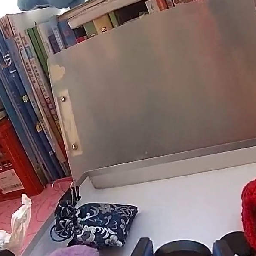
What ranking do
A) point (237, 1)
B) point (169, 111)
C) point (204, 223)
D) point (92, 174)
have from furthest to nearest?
point (92, 174), point (169, 111), point (237, 1), point (204, 223)

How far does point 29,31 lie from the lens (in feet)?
1.582

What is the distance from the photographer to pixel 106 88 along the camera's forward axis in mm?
455

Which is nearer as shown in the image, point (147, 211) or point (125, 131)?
point (147, 211)

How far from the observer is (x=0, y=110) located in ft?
1.683

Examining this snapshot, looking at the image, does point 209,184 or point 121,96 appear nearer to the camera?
point 209,184

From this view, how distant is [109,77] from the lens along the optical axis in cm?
45.1

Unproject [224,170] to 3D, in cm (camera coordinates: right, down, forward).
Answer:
(11.7, 5.1, 37.7)

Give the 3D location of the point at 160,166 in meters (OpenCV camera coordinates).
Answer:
(0.042, 0.050, 0.413)

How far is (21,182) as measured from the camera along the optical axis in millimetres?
555

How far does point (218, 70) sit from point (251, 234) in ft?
0.732

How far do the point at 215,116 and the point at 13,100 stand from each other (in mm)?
325

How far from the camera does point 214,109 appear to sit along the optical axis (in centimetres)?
39.2

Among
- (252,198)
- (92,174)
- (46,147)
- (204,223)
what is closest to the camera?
(252,198)

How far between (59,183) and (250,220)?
0.385m

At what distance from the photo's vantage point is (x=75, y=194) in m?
0.423

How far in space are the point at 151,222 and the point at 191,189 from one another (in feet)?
0.207

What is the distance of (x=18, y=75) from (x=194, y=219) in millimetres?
349

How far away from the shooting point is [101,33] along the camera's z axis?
445 mm

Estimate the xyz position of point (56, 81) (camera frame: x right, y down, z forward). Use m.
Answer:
(-0.112, -0.073, 0.487)

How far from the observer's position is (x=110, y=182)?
45.1 centimetres

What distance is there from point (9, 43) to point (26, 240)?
29.6 centimetres

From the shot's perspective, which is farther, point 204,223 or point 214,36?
point 214,36
